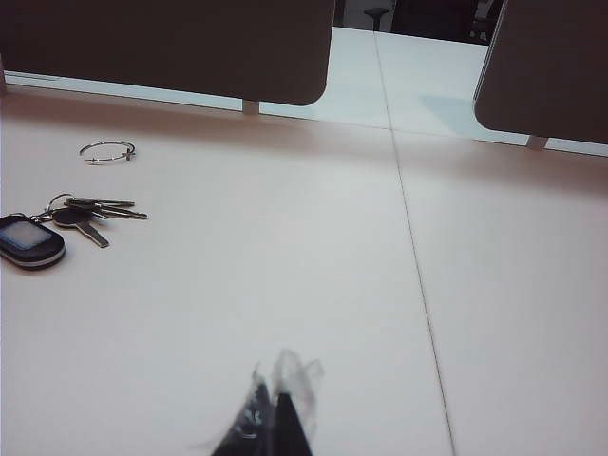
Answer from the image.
Does the earring at column 107, row 153 or pixel column 142, row 88 sit farther from the camera? -> pixel column 142, row 88
Does the dark fob at column 33, row 240 or pixel column 447, row 177 sit farther from the camera? -> pixel column 447, row 177
Does pixel column 470, row 16 or pixel column 486, row 417 sit farther from the camera? -> pixel column 470, row 16
